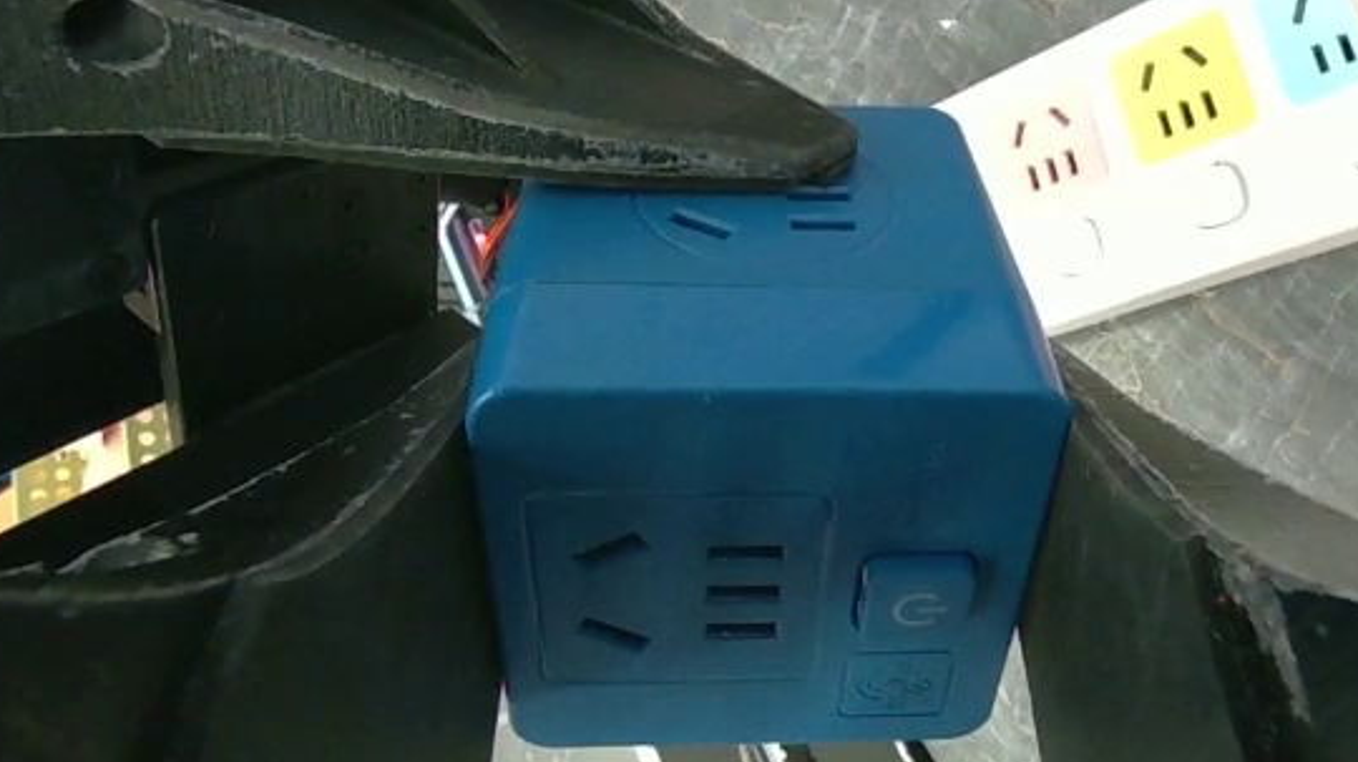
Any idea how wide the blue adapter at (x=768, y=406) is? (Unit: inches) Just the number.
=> 2.3
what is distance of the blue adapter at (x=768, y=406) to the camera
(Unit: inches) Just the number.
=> 4.1
